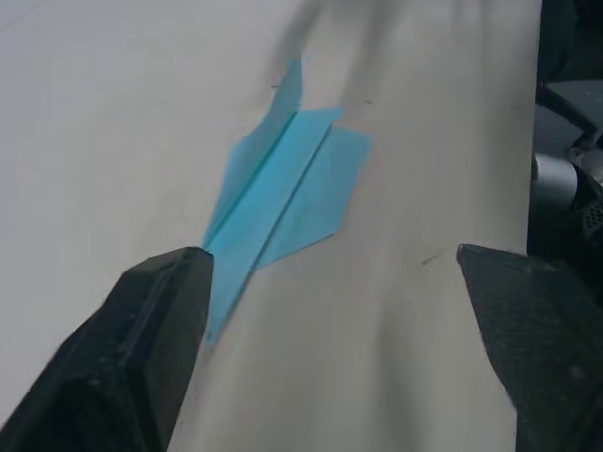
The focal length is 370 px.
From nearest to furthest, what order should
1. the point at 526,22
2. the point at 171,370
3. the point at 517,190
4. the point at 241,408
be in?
1. the point at 171,370
2. the point at 241,408
3. the point at 517,190
4. the point at 526,22

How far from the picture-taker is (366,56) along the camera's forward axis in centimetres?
27.4

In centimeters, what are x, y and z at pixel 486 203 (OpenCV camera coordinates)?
(10.1, -1.2, 20.2)

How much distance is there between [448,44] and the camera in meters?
0.283

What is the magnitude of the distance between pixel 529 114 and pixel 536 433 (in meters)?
0.239

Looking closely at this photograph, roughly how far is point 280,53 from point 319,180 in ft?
0.412

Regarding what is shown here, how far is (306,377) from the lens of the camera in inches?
6.09

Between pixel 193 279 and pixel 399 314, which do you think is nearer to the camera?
pixel 193 279

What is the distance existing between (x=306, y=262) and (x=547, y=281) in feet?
0.410

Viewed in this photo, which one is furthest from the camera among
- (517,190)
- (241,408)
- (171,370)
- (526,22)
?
(526,22)

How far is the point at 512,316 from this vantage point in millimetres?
73

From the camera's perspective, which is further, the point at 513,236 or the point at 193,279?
the point at 513,236

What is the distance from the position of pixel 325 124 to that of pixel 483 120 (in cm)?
10.4

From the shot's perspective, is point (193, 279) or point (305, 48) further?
point (305, 48)

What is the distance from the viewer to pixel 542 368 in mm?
64

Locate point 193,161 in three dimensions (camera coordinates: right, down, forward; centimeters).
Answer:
(-6.5, -3.8, 22.1)

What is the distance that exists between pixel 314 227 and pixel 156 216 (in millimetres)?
86

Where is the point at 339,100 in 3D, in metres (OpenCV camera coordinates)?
(0.025, -0.084, 0.250)

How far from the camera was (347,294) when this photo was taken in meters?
0.174

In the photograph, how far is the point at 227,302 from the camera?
0.572 ft

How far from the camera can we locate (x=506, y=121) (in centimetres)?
24.2

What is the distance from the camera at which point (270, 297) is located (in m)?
0.175

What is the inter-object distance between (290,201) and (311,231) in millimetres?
22
